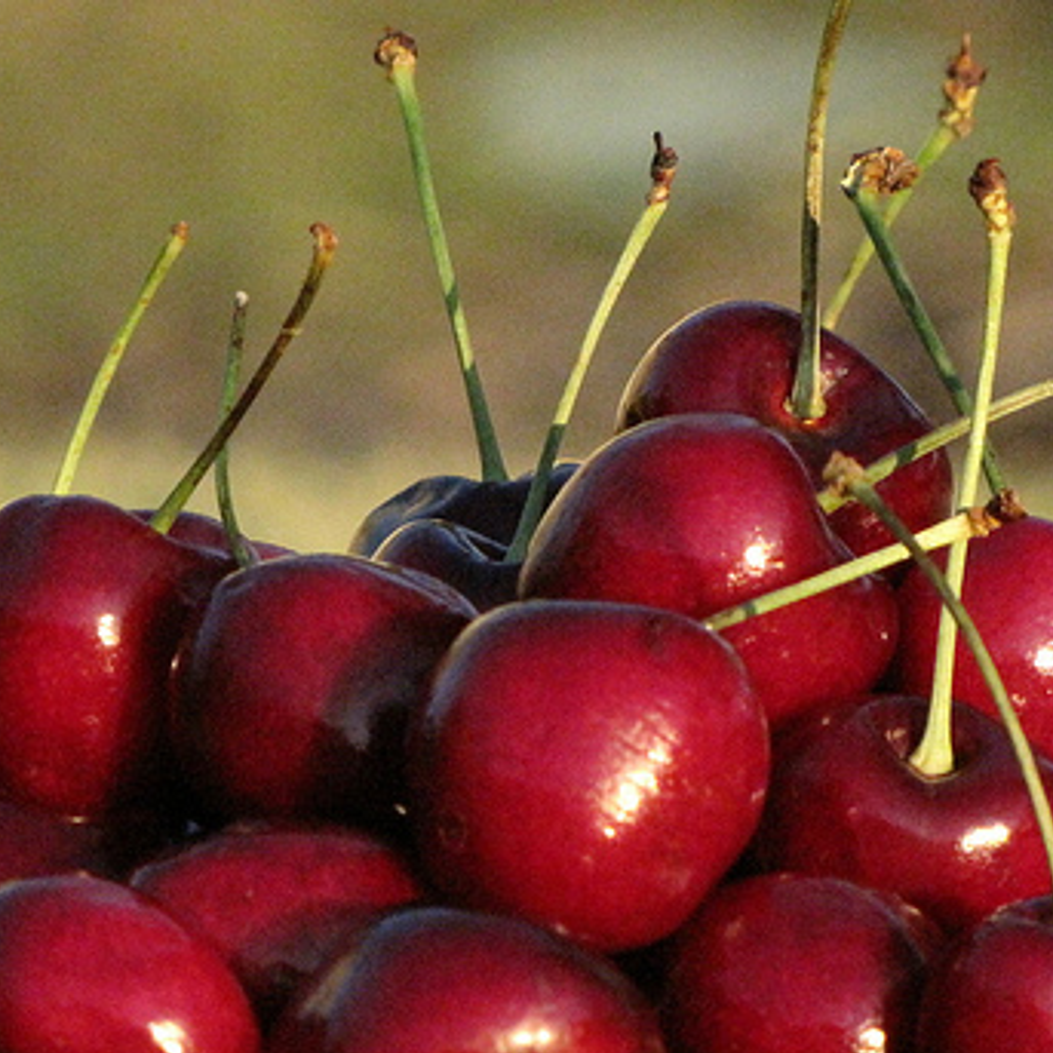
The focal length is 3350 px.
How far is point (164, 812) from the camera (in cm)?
22.0
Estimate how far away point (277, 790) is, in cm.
20.8
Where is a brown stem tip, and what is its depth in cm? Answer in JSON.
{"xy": [962, 90], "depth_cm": 24.3}
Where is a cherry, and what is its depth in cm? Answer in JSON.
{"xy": [716, 551], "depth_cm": 21.4}
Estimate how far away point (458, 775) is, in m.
0.196
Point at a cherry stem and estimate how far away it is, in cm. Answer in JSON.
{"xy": [974, 462], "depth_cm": 22.4}
